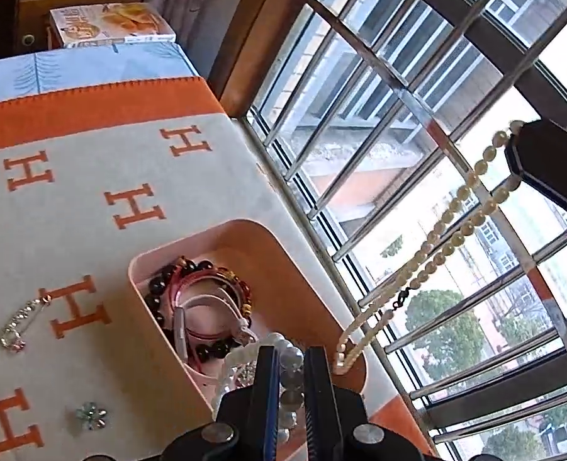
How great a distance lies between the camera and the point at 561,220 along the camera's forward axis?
46.5 cm

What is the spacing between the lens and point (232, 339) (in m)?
0.29

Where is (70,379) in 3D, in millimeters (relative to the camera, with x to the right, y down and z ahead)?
(-154, 105, 234)

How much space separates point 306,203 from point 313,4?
0.47 m

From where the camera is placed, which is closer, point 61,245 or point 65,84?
point 61,245

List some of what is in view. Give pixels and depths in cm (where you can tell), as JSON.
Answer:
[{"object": "pearl necklace", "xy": [437, 237]}, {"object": "pink tray", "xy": [185, 369], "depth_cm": 23.2}, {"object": "safety-pin brooch", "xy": [22, 322], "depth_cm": 23.9}, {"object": "pale bead bracelet", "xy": [286, 356]}]

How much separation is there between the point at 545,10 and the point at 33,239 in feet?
2.32

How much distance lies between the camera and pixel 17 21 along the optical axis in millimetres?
681

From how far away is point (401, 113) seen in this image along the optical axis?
66.5 centimetres

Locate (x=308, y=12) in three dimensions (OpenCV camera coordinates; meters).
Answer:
(0.056, -0.511, 0.801)

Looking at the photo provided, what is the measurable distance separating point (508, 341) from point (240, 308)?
52.2 cm

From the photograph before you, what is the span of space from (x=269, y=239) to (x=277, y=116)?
66.8 centimetres

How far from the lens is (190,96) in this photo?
460mm

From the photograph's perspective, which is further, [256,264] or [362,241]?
[362,241]

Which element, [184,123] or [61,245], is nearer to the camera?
[61,245]

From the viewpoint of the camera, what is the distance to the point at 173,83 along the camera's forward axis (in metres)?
0.46

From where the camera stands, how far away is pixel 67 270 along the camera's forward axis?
278mm

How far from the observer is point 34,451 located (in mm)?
193
